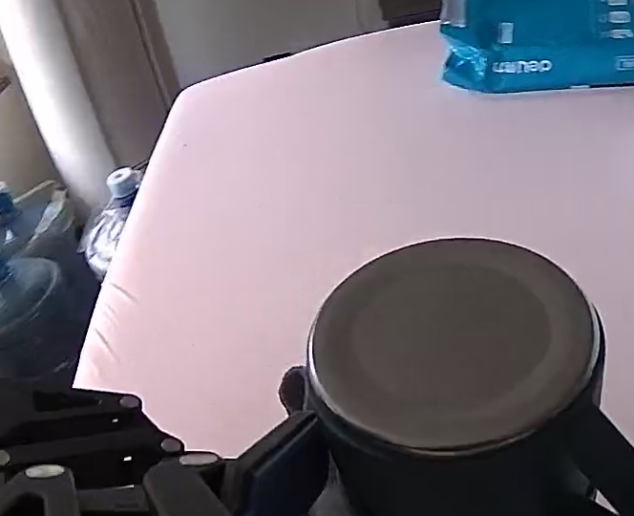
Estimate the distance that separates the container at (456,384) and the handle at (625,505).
0.038 m.

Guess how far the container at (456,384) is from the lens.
0.110 m.

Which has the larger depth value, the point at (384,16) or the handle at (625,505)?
The point at (384,16).

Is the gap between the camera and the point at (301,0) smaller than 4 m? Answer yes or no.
Yes.

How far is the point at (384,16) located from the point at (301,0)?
0.342 m.

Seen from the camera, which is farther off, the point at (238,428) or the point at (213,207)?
The point at (213,207).

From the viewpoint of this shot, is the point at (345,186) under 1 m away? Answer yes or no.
Yes.

